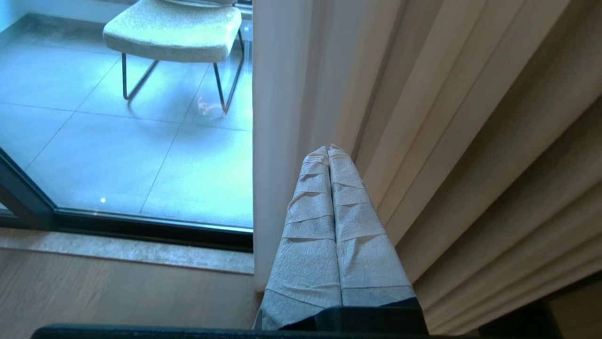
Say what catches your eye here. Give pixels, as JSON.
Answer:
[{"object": "curtains", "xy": [447, 141]}, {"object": "stone sill", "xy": [126, 247]}]

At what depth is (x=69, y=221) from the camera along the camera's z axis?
115.1 centimetres

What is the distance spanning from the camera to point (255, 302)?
3.613ft

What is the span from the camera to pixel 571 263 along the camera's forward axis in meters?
0.479

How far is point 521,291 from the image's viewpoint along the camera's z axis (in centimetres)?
57.3
